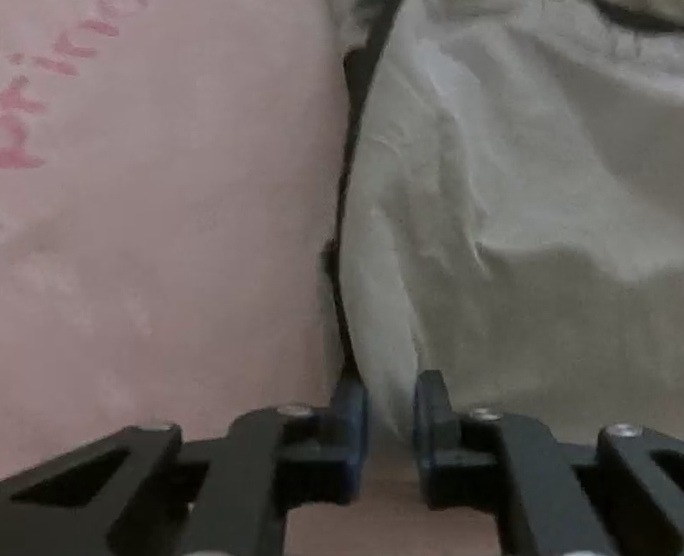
**Question:** What depth does the camera see the spot at pixel (222, 344) at (cm)?
**Answer:** 19.0 cm

**Question:** Which is nearer to the camera, would you say: the spot at pixel (100, 505) or the spot at pixel (335, 351)?
**Answer:** The spot at pixel (100, 505)

**Question:** Depth reading at the spot at pixel (659, 353) (cm)?
**Answer:** 17.5 cm

**Question:** Need depth of the spot at pixel (353, 299) from the camera. (in cm)
**Answer:** 16.5 cm

**Question:** Can you measure the spot at pixel (68, 409) to the spot at pixel (659, 353) (cm)?
**Answer:** 17.2 cm

**Question:** What's the spatial distance between the spot at pixel (335, 351) and the spot at pixel (100, 505) (cm)?
**Answer:** 12.7 cm

